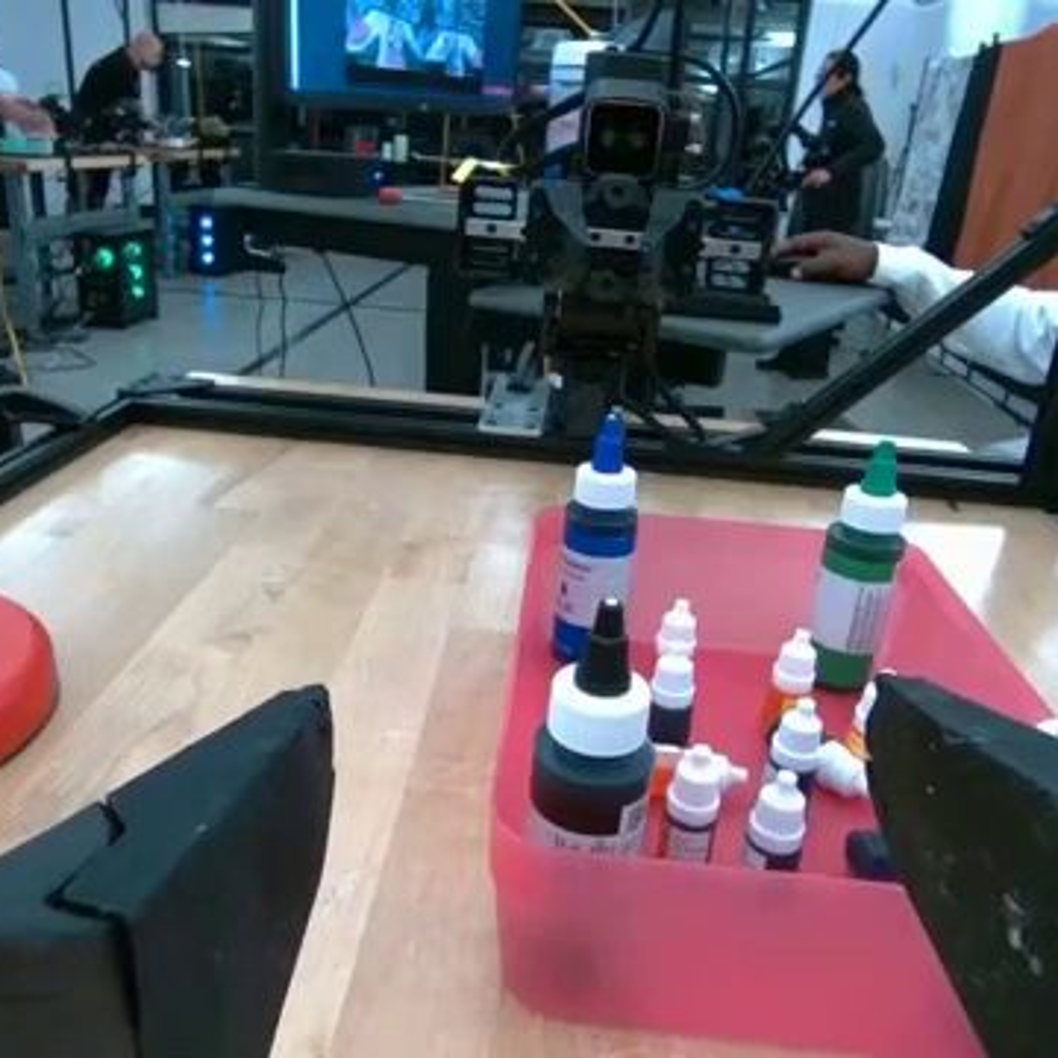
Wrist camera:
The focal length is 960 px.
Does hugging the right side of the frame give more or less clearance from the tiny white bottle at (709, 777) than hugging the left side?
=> less
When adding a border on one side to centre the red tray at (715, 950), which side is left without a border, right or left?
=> left
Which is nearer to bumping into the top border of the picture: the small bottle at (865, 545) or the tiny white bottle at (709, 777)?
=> the small bottle
